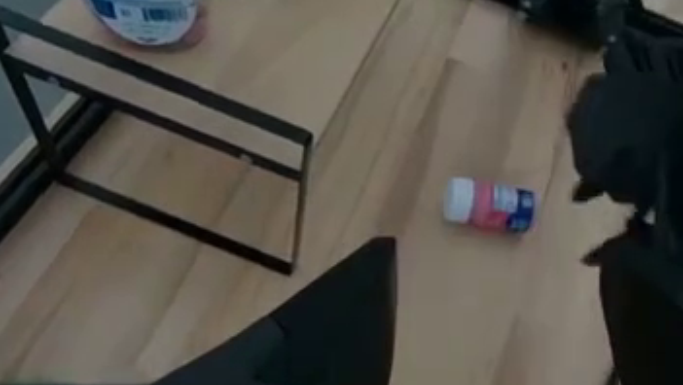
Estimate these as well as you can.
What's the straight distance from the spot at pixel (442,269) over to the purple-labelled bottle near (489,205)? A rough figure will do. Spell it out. sixty-nine millimetres
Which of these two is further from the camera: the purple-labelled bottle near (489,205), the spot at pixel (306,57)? the purple-labelled bottle near (489,205)
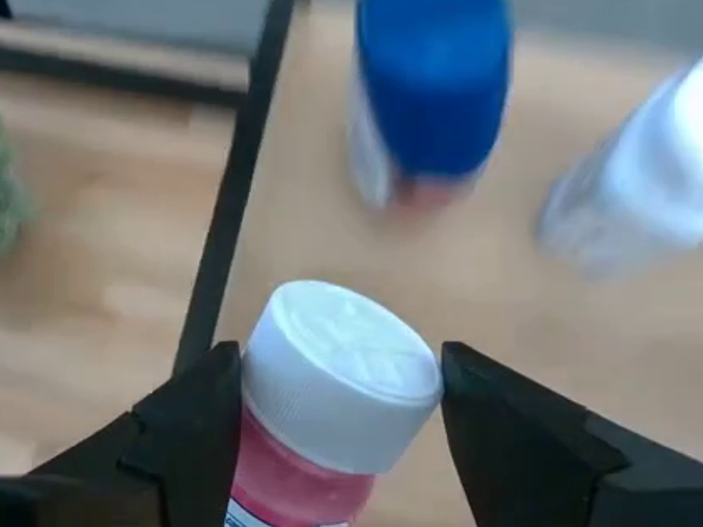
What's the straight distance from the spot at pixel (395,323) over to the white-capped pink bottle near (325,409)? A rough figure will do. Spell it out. thirty millimetres
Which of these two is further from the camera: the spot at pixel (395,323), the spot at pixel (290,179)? the spot at pixel (290,179)
